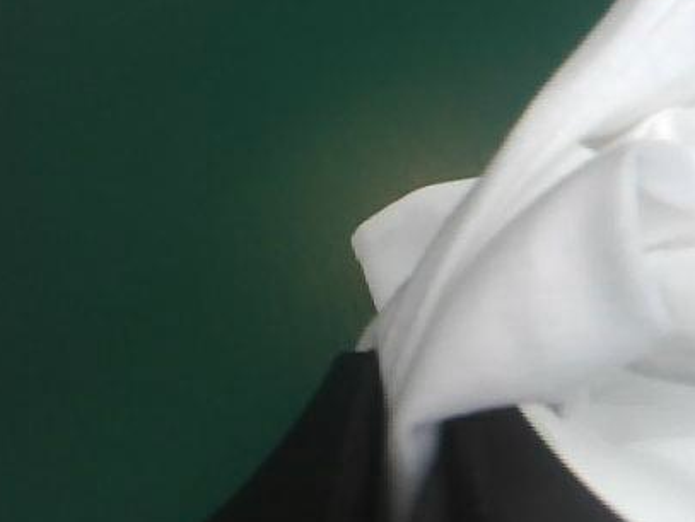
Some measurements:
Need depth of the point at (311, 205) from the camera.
About 306 millimeters.
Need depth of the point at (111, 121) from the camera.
About 360 millimeters.
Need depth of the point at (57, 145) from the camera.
About 369 millimeters.
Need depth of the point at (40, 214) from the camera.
About 362 millimeters.
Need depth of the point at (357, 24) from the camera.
About 318 millimeters.
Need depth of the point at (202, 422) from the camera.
About 302 millimeters.
